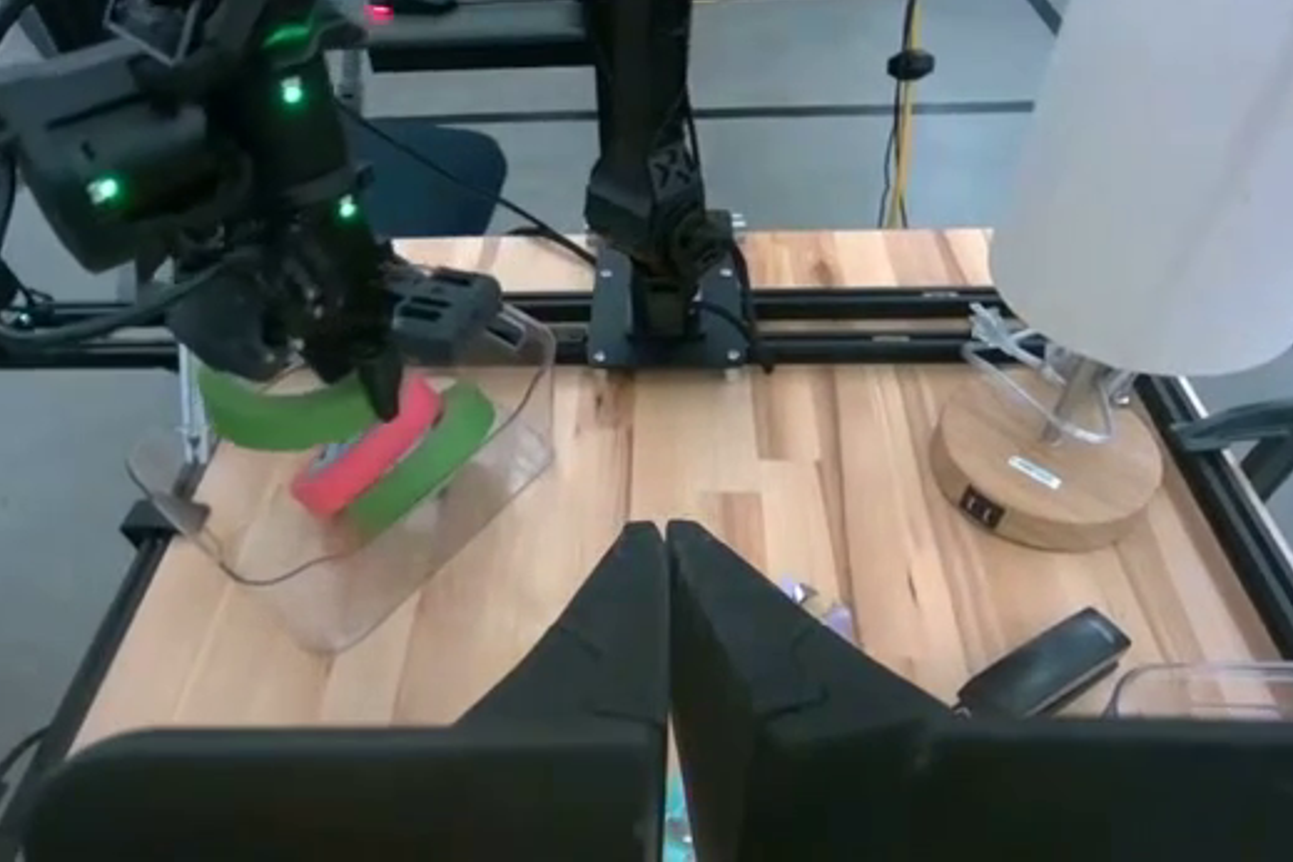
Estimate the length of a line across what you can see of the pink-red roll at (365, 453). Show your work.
Real size ≈ 11.6 cm
Opposite edges: (306, 509), (434, 390)
Size in pixels = √((434 - 306)² + (509 - 390)²) = 175 px
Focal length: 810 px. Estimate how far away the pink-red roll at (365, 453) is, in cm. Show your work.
Distance = focal length · real size / size in pixels = 810 · 11.6 / 175 = 53.7 cm
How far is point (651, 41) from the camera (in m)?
0.496
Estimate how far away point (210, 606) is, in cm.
54.9
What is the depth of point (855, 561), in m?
0.536
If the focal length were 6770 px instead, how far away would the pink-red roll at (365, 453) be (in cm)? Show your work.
Distance = focal length · real size / size in pixels = 6770 · 11.6 / 175 = 448.8 cm
